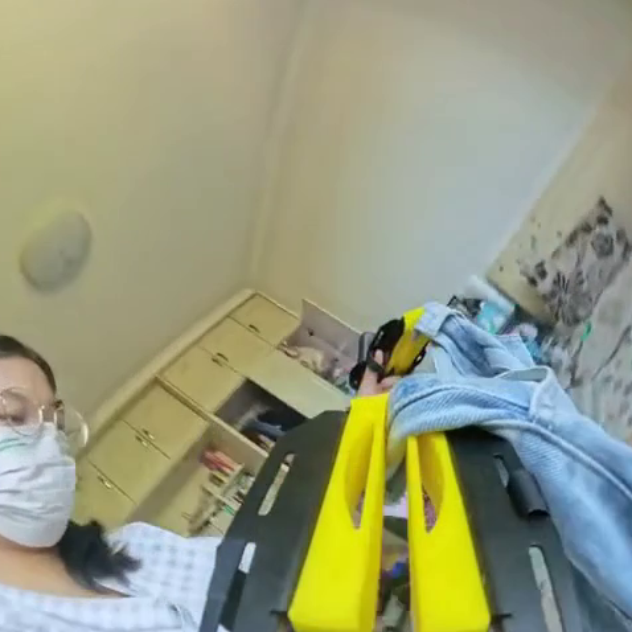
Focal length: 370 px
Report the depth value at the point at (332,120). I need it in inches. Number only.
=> 101.4
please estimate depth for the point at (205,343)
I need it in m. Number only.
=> 3.299
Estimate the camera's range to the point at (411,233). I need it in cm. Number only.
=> 264.1
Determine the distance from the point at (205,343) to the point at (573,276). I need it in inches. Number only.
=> 113.1
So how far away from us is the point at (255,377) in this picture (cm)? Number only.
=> 313.6
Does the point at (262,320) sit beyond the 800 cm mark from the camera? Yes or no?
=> No
